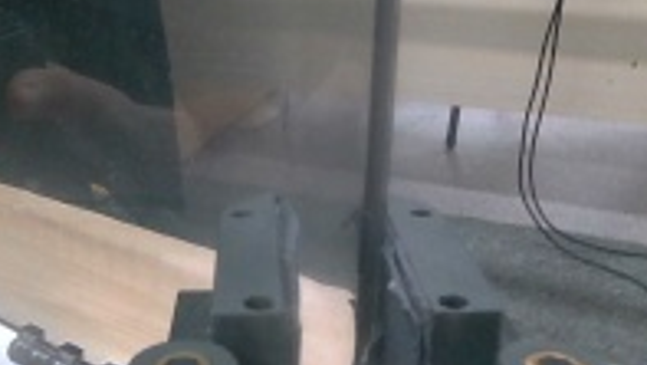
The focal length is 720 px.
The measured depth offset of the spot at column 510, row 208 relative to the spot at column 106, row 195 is 1.39 m.
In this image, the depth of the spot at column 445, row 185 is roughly 1.64 m.
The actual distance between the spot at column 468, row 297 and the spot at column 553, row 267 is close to 1.35 m.
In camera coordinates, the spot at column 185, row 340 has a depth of 0.07 m.
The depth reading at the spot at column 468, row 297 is 0.08 m.
